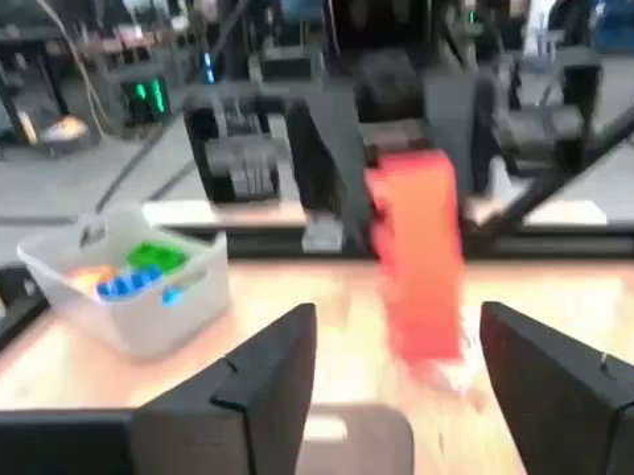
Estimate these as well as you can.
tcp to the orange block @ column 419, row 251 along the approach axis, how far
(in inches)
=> 1.1
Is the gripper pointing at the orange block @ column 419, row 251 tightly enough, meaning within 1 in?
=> yes
